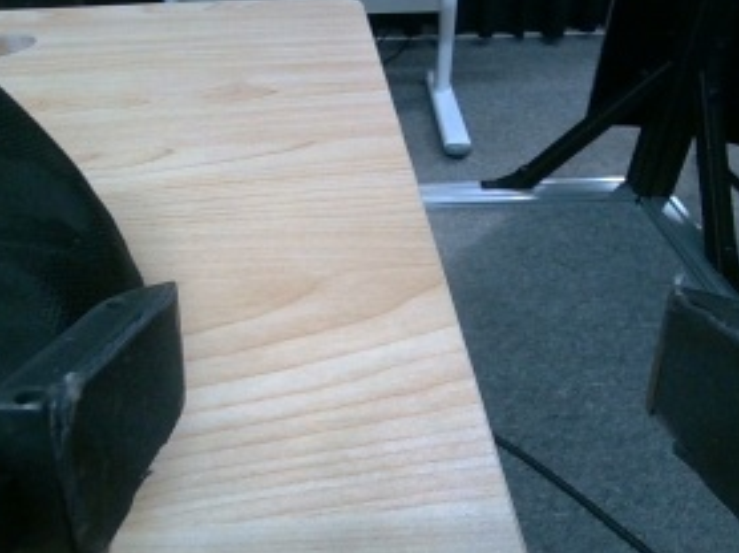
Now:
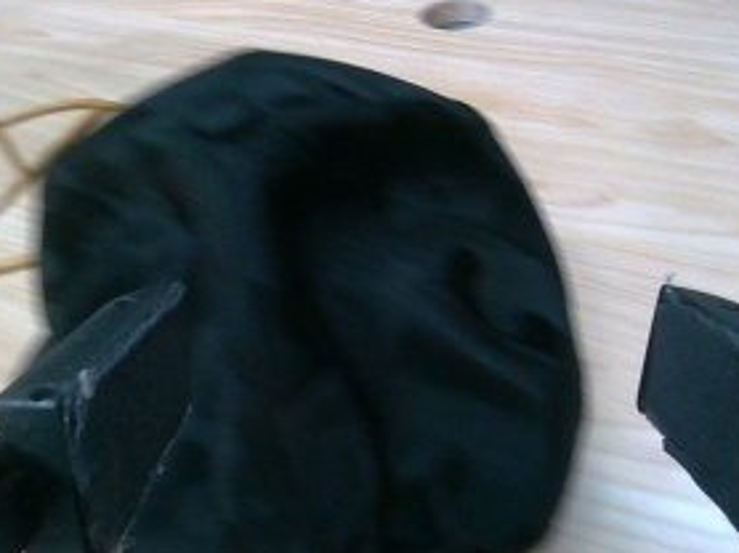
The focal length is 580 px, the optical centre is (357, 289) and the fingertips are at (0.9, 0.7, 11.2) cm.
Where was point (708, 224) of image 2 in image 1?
[265, 148]
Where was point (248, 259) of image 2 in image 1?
out of view
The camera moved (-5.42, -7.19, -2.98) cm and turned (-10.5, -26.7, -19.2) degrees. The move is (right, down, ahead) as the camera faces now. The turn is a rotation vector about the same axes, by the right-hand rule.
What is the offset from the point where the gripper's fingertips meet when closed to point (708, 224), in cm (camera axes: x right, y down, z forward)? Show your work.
Same point in image 1: (265, 148)
Lens distortion: small
With the camera's turn undone = (265, 148) rotated by (10.5, 26.7, 19.2) degrees = (621, 40)
Parallax in y = 40 - 224 = -184 px
Pixels from centre = 40 - 289 = -249 px
Depth = (focal length * move down - pixels from centre * move ahead) / parallax = (580 * (-7.19) - (-249) * (-2.98)) / (-184) = (-4170.2 - 742.02) / (-184) = -4912.22 / (-184) = 26.7 cm
Right of the camera = (x - centre x) * depth / focal length = (708 - 357) * 26.7 / 580 = 16.2 cm
Down from the camera = (y - centre y) * depth / focal length = (224 - 289) * 26.7 / 580 = -3.0 cm
From the fingertips = (right, down, depth) - fingertips = (16.2, -3.0, 26.7) - (0.9, 0.7, 11.2) = (15.3, -3.7, 15.5) cm
If I closed now, would that point be between the fingertips? no
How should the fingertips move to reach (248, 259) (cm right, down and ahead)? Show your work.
Same point in image 1: out of view, so can't triangulate
Depth ~ 14.8 cm
Right of the camera = (x - centre x) * depth / focal length = (248 - 357) * 14.8 / 580 = -2.8 cm
Down from the camera = (y - centre y) * depth / focal length = (259 - 289) * 14.8 / 580 = -0.8 cm
From the fingertips = (right, down, depth) - fingertips = (-2.8, -0.8, 14.8) - (0.9, 0.7, 11.2) = (-3.7, -1.5, 3.6) cm
If I closed now, would that point be between the fingertips? no
